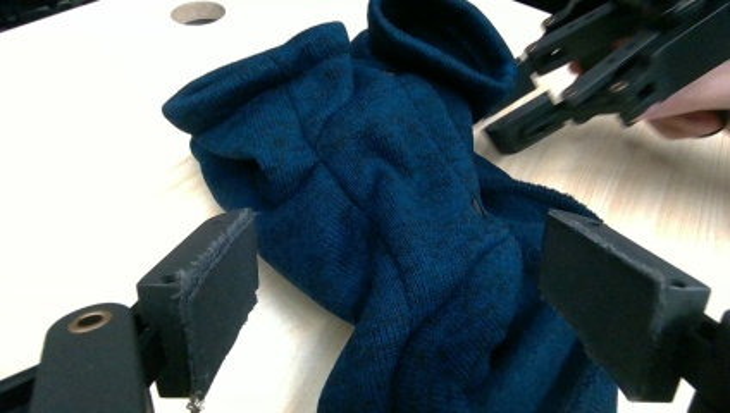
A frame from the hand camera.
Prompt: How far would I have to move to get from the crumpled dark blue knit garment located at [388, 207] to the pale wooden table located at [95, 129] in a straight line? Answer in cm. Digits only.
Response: 22

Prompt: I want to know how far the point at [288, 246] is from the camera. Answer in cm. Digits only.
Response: 16

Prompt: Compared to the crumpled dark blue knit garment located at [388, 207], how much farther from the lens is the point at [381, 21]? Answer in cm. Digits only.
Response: 3

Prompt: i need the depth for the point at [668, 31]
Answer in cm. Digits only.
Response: 17

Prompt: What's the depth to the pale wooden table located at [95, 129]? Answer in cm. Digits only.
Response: 25

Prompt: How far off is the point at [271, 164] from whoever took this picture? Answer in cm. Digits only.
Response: 16

